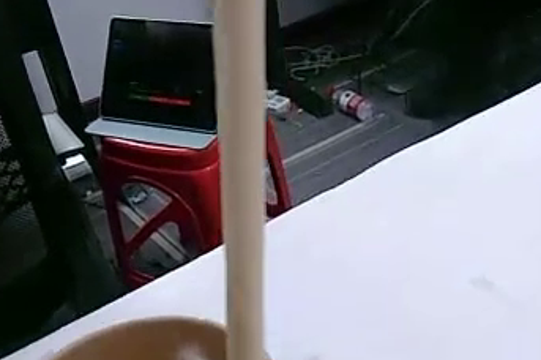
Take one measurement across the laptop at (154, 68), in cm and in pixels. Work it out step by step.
Real size ≈ 21.0 cm
Edges: (150, 140), (157, 21)
Size in the image = √((157 − 150)² + (140 − 21)²) = 119 px
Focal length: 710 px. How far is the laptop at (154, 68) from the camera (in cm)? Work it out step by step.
Depth = focal length × real size / size in the image = 710 × 21.0 / 119 = 125.3 cm
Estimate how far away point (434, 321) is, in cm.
45.7
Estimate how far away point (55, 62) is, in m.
1.751
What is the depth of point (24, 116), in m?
0.711
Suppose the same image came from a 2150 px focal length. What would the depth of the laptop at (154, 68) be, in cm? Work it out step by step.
Depth = focal length × real size / size in the image = 2150 × 21.0 / 119 = 379.4 cm
